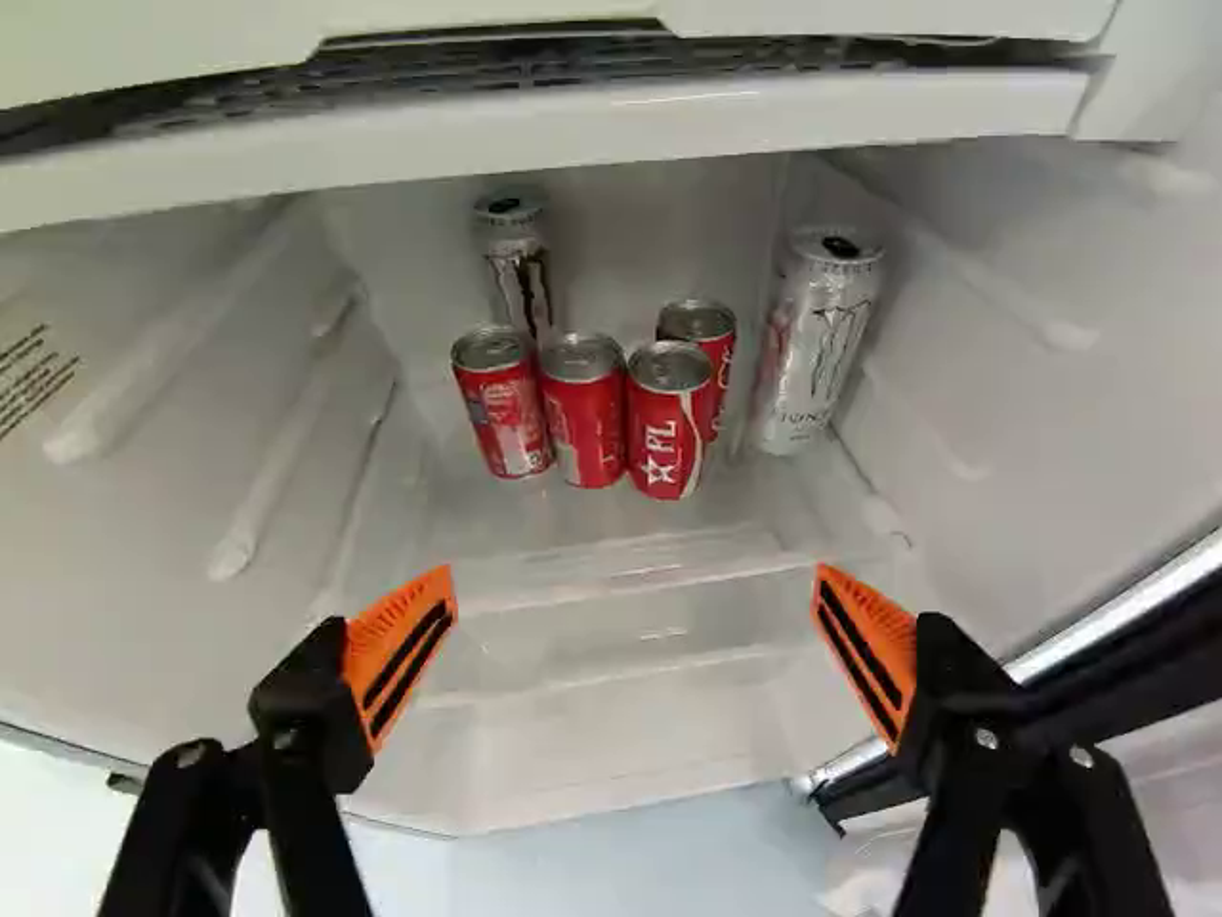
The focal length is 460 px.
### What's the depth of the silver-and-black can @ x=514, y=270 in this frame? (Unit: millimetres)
About 336 millimetres

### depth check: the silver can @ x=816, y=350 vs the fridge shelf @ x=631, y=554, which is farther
The fridge shelf

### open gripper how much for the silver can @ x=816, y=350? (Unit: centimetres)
About 5.8 centimetres

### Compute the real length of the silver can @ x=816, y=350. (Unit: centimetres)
About 15.7 centimetres

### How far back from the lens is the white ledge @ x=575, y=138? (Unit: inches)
About 4.9 inches

